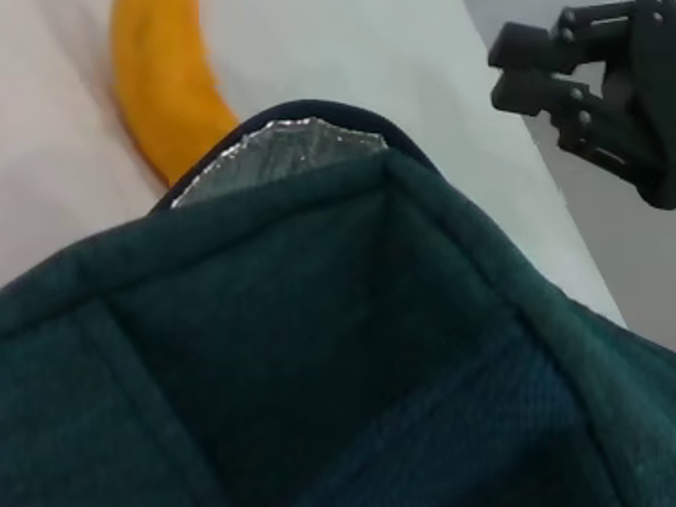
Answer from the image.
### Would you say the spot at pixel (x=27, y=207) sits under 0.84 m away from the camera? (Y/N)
Y

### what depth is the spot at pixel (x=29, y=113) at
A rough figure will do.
0.43 m

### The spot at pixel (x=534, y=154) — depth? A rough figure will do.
0.87 m

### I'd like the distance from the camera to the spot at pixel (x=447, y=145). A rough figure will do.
0.74 m

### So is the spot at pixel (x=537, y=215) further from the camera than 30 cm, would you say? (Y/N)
Y

